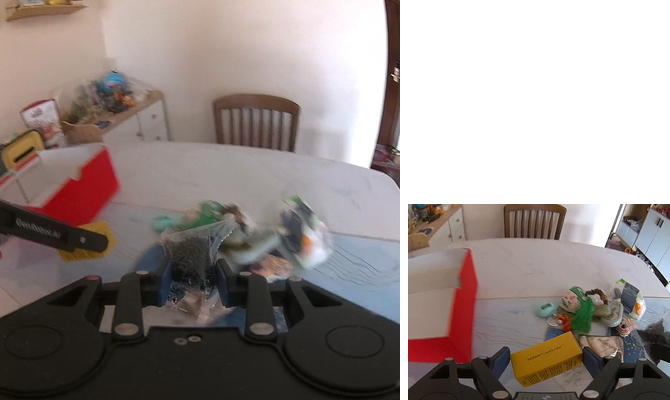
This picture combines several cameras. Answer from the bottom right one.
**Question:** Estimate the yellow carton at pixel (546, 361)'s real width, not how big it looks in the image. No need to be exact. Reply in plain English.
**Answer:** Roughly 34 millimeters.

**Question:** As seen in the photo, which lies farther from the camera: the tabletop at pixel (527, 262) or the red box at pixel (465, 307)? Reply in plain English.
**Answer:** It's the tabletop.

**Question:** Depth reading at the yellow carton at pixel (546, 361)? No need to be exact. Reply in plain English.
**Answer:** Looks like 129 millimeters.

